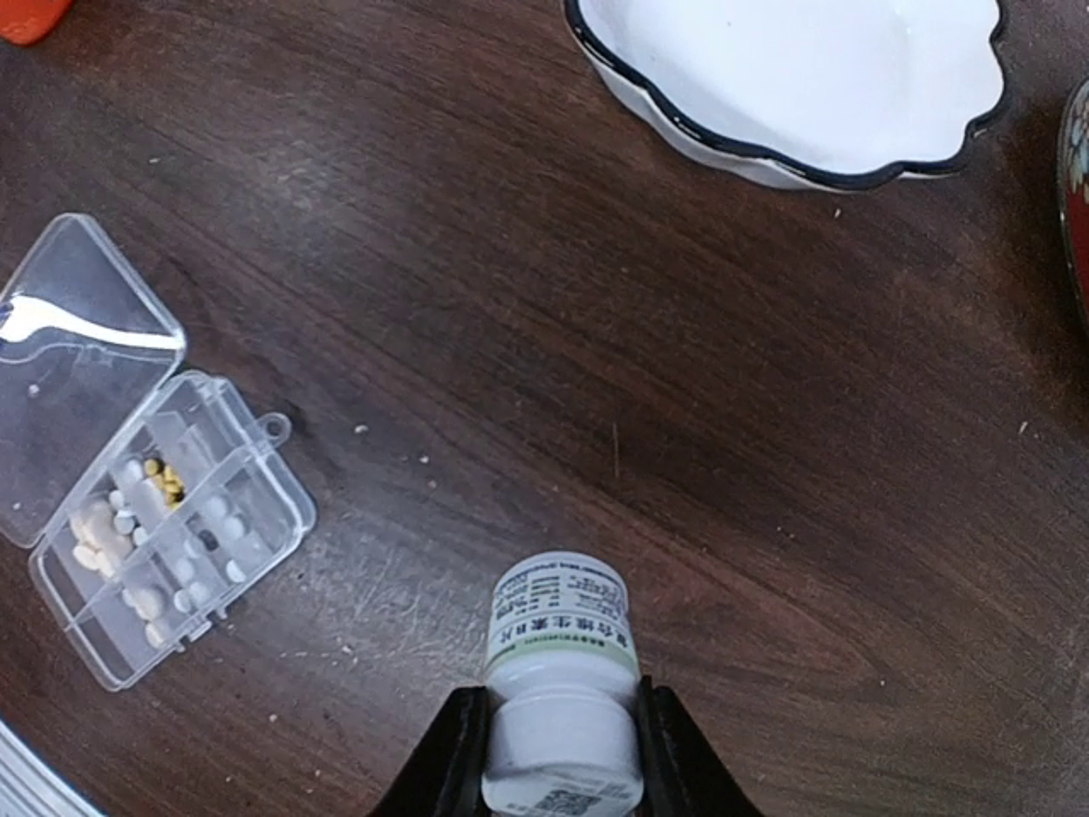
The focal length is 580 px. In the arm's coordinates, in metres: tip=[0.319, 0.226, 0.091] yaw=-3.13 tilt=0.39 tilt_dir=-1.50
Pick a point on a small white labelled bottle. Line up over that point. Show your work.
Small white labelled bottle: at (558, 656)
Spot straight below the gripper: (562, 713)
Gap right in the picture ≈ -0.001 m
Gap up in the picture ≈ 0.014 m
Picture right, in the arm's axes = (cos(yaw), sin(yaw)) = (cos(-3.13), sin(-3.13)) = (-1.000, -0.012)
Picture up, in the arm's axes = (-sin(yaw), cos(yaw)) = (0.012, -1.000)
Move = gap right × picture right + gap up × picture up = -0.001 × (-1.000, -0.012) + 0.014 × (0.012, -1.000) = (0.001, -0.014) m
New position = tip + move = (0.319, 0.226) + (0.001, -0.014) = (0.320, 0.212) m
Distance to move = √(0.001² + (-0.014)²) = 0.014 m
Lined up to begin with (within 0.02 m)? 0.014 < 0.02, so yes
